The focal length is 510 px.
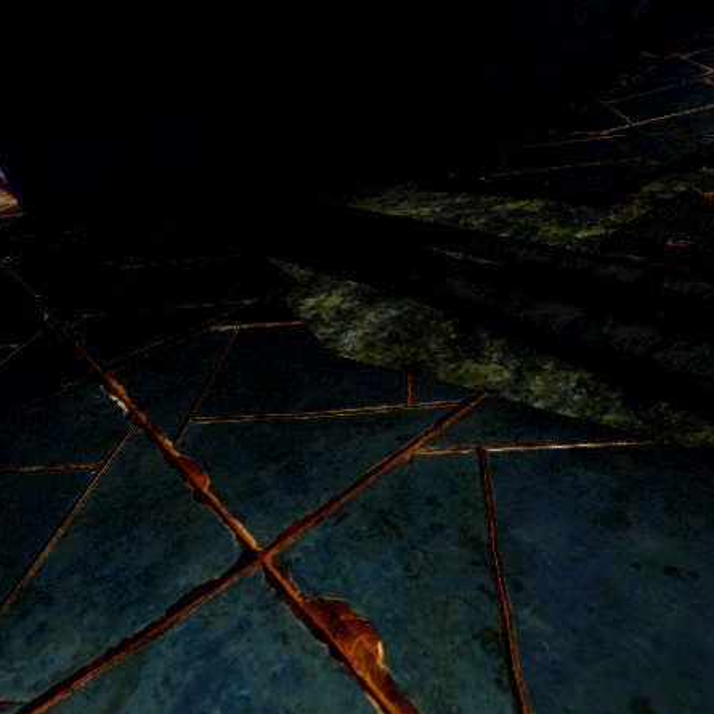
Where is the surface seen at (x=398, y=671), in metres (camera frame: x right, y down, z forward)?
(0.07, 0.51, 0.78)

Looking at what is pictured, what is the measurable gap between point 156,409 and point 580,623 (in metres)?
1.27

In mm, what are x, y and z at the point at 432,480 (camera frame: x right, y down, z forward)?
(172, 284, 1129)

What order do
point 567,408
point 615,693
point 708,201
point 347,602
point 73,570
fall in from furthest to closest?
1. point 708,201
2. point 567,408
3. point 73,570
4. point 347,602
5. point 615,693

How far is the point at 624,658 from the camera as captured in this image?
0.73 meters

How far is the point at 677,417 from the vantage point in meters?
1.15

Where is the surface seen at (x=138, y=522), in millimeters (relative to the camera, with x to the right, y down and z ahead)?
(-494, 383, 1166)

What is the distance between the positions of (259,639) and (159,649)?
0.59ft

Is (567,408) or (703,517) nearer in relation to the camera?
(703,517)

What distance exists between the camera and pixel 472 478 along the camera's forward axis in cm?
111

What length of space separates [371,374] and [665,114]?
2972 millimetres

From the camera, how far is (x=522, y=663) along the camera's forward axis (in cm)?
75

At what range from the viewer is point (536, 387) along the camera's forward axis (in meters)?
1.35

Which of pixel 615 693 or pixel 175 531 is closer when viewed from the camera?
pixel 615 693

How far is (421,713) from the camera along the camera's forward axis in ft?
2.36

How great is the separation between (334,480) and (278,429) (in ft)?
0.91

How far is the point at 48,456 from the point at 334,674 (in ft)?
3.50

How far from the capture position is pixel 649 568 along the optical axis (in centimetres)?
86

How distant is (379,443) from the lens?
1276mm

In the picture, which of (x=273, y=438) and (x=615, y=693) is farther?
(x=273, y=438)

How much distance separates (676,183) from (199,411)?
7.12 feet

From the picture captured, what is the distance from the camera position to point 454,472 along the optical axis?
1138 mm

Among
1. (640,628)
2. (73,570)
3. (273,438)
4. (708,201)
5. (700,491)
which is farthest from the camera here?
(708,201)
